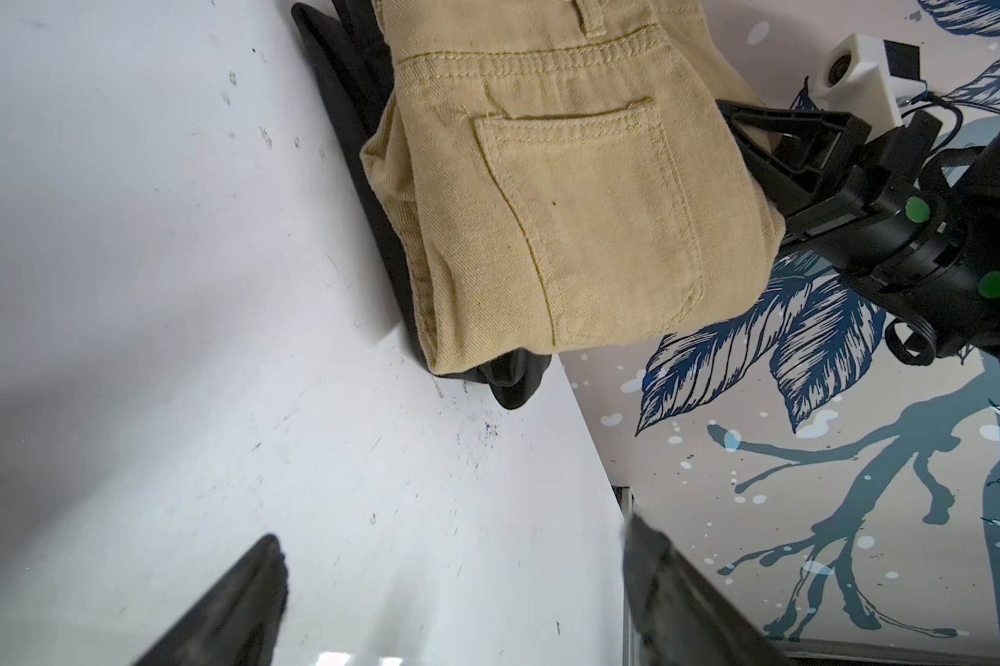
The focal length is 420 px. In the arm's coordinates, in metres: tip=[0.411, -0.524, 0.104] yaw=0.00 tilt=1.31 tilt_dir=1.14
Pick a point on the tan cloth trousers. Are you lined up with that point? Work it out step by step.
Tan cloth trousers: pixel (582, 216)
Going straight down, the gripper lands at: (240, 567)
Gap right in the picture: about 0.068 m
Gap up in the picture: about 0.140 m
Picture right, in the arm's axes = (cos(yaw), sin(yaw)) = (cos(0.00), sin(0.00)) = (1.000, 0.000)
Picture up, in the arm's axes = (-sin(yaw), cos(yaw)) = (0.000, 1.000)
Move = gap right * picture right + gap up * picture up = 0.068 * (1.000, 0.000) + 0.140 * (0.000, 1.000) = (0.068, 0.140) m
New position = tip + move = (0.411, -0.524) + (0.068, 0.140) = (0.479, -0.384) m
Length of the move = sqrt(0.068^2 + 0.140^2) = 0.156 m
Lined up (within 0.02 m)? 0.156 >= 0.02, so no
